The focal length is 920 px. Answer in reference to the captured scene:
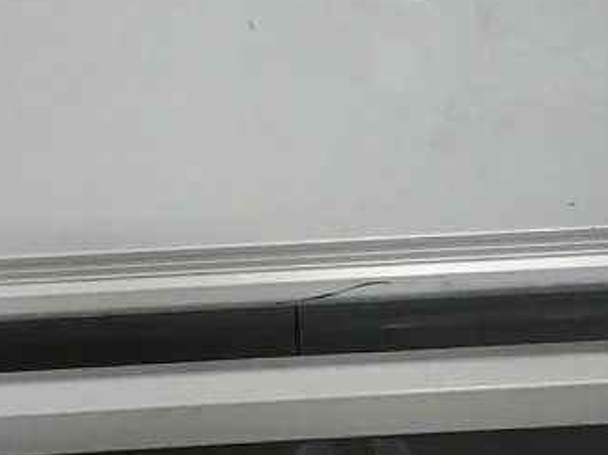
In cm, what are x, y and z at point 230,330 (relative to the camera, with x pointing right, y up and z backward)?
(-2.2, -3.1, -27.9)

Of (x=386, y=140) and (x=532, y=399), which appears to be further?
(x=532, y=399)

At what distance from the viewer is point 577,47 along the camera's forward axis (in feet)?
0.736

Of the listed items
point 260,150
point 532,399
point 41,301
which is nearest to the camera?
point 260,150

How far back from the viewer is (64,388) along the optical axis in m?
0.290

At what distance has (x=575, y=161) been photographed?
0.242 meters

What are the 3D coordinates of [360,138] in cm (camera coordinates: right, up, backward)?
(1.5, 2.3, -23.9)

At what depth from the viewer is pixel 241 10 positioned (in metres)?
0.221

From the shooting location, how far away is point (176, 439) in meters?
0.296

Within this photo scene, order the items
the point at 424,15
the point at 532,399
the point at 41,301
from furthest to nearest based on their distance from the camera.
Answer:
the point at 532,399, the point at 41,301, the point at 424,15

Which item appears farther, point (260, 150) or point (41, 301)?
point (41, 301)

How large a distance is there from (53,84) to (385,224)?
0.307 feet

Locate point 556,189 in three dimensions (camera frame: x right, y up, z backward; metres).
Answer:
(0.069, 0.010, -0.247)

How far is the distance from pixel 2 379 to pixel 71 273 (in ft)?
0.177

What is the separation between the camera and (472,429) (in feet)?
0.973

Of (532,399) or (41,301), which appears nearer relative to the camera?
(41,301)

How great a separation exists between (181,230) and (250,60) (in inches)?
2.14

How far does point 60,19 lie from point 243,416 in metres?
0.133

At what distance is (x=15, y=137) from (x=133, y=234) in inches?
1.56

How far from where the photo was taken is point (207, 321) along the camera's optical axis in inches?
10.77

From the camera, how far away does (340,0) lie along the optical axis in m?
0.219

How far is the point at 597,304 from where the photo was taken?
0.888 ft

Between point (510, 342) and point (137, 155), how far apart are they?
0.423 feet
